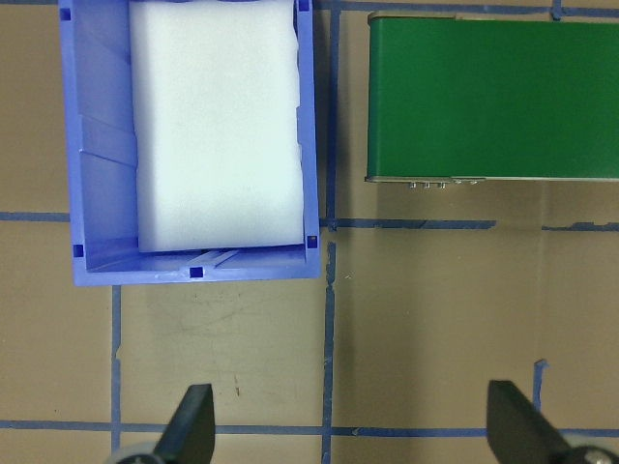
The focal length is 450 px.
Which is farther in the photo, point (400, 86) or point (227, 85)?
point (227, 85)

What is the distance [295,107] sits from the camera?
0.467 meters

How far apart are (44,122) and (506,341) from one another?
0.572 m

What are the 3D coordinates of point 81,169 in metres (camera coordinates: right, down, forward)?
(-0.189, -0.051, 0.364)

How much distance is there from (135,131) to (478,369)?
45.5 cm

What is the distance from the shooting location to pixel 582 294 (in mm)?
501

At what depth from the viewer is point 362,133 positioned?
1.620ft

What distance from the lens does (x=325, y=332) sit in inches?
19.86

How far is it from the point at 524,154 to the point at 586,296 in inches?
7.74

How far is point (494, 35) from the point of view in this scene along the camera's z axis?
419 mm

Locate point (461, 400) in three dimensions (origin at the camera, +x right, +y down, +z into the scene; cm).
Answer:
(16.8, 19.1, 50.7)

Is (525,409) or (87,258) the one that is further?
(87,258)

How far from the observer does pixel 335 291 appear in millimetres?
502

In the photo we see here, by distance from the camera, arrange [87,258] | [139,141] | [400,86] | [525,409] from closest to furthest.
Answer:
[525,409]
[87,258]
[400,86]
[139,141]

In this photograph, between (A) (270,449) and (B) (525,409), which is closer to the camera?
(B) (525,409)

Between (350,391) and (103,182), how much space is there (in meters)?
0.340

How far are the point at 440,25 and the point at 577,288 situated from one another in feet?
1.059

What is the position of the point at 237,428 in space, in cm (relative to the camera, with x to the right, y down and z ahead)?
(-8.7, 22.4, 51.1)

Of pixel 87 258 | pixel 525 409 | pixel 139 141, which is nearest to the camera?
pixel 525 409

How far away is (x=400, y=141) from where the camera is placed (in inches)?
16.62

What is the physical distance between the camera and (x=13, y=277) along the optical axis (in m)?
0.504

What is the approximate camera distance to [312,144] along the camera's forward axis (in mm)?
364

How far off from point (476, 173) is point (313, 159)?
0.537 feet
